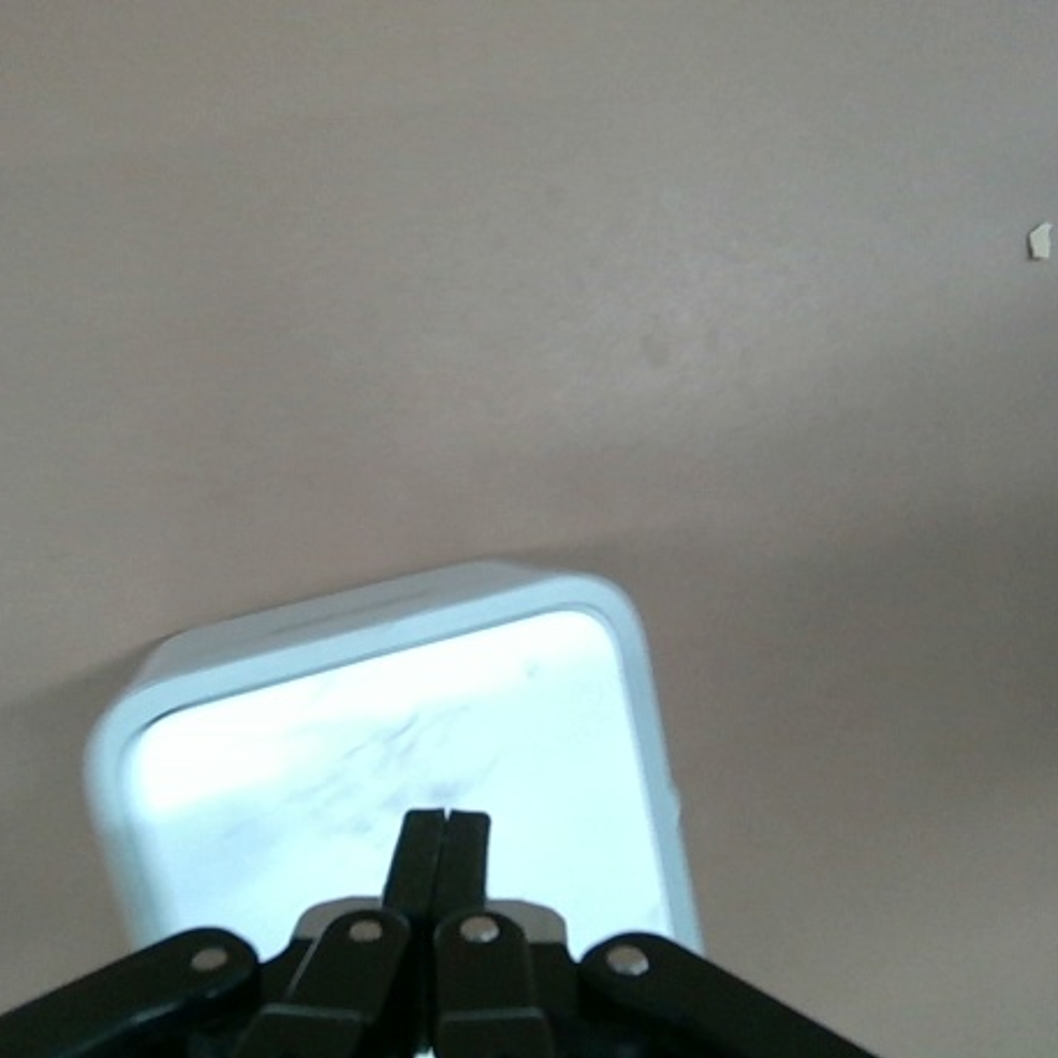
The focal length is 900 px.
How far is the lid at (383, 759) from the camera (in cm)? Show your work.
Physical size ≈ 15.5 cm
Edge pixels: (86, 764), (667, 756)
Apparent size = sqrt((667 - 86)^2 + (764 - 756)^2) = 581 px
Distance = focal length * physical size / apparent size = 900 * 15.5 / 581 = 24.0 cm
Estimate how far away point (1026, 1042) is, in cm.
45.6
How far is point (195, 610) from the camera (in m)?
0.328
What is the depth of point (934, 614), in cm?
41.8
